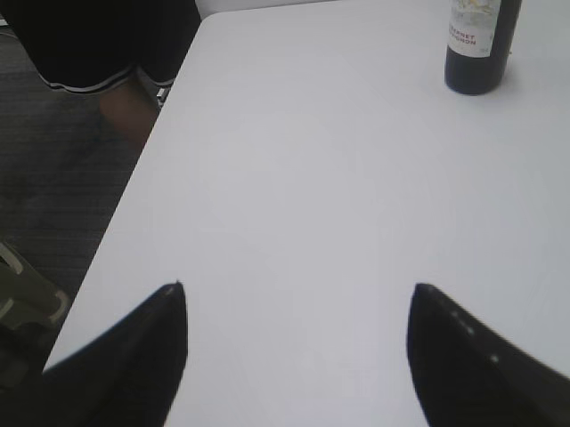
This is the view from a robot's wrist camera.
| distance from camera to pixel (544, 126) | 38 cm |
| camera-to-pixel (318, 262) distance | 33 cm |
| pixel (484, 271) observed depth | 30 cm |
| distance camera to pixel (330, 137) | 40 cm |
